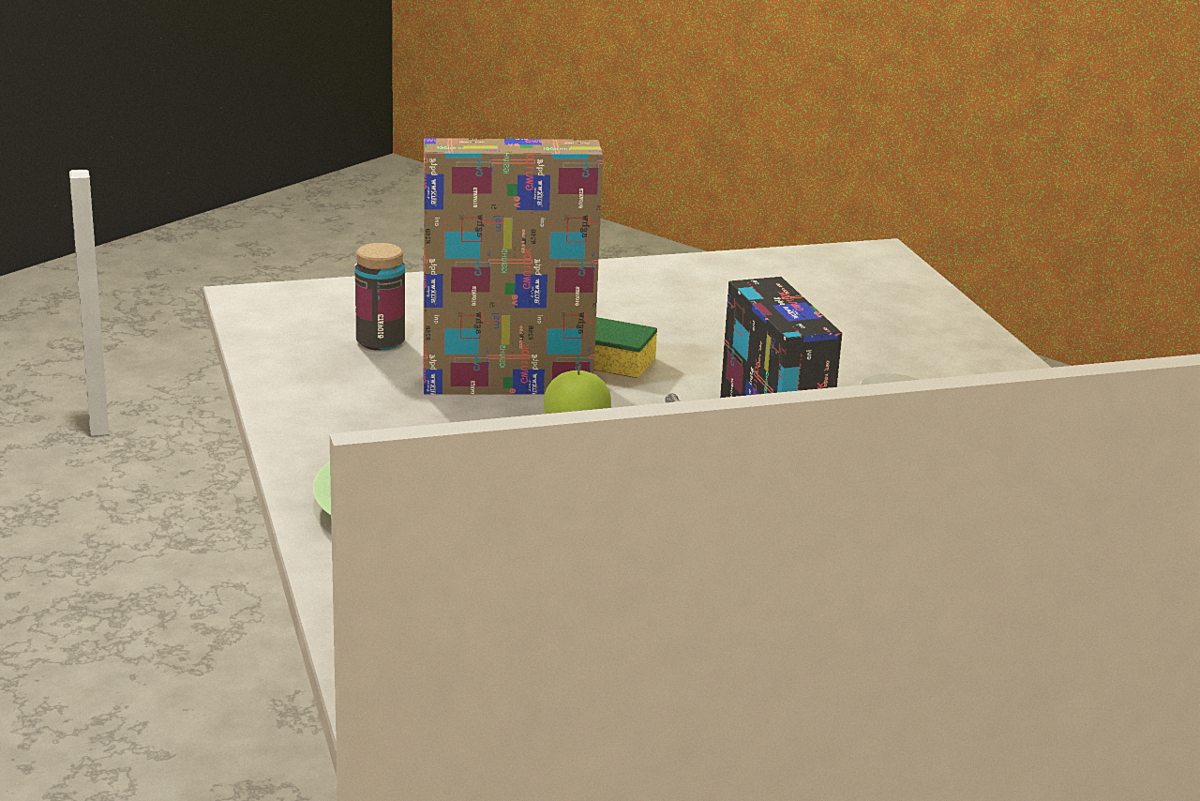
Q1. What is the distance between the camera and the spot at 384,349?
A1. roughly 2.39 m

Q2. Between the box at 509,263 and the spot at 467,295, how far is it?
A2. roughly 0.06 m

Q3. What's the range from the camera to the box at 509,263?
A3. roughly 2.22 m

